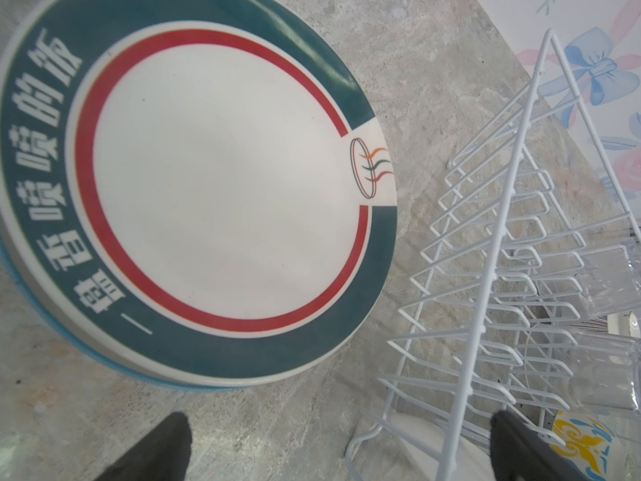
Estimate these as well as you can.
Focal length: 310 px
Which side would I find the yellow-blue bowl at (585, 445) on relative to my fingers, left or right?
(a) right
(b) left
a
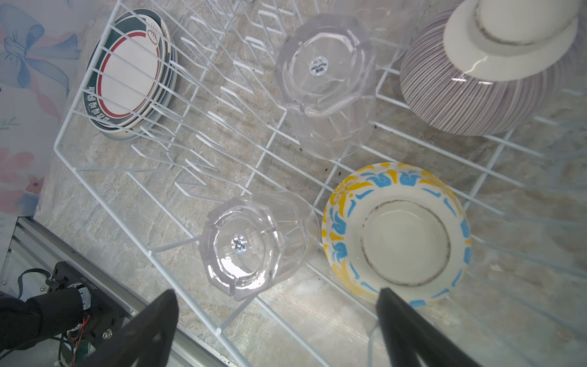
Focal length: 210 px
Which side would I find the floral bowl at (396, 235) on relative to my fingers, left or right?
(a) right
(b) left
a
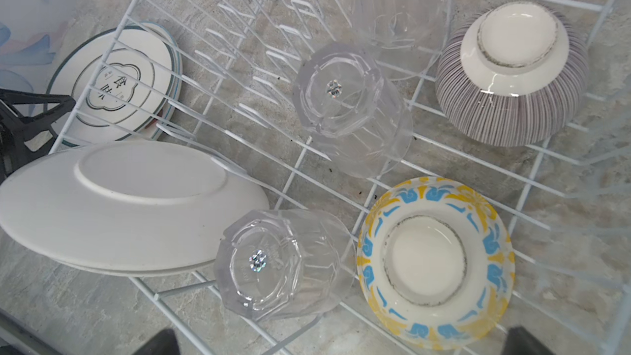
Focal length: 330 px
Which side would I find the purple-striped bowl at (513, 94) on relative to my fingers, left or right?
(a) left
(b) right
b
